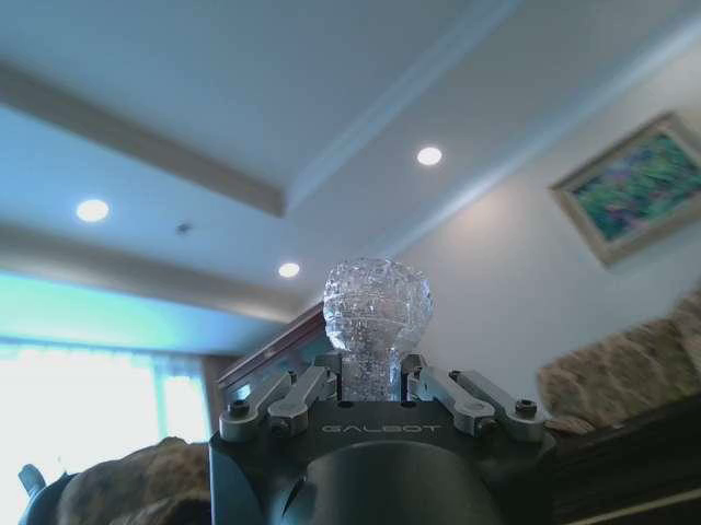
**Between pixel (667, 210) and pixel (215, 266), which is further from where the shot was taken?**
pixel (215, 266)

**Is pixel (663, 353) more in the foreground than pixel (627, 446)? True or false?**
false

**I need the actual distance from pixel (669, 173) to pixel (667, 210), not the on-screen one. Roughly is fine.**
roughly 0.2 m

**Please tell me whether pixel (243, 244) or pixel (558, 273) is farther from the camera.**
pixel (243, 244)

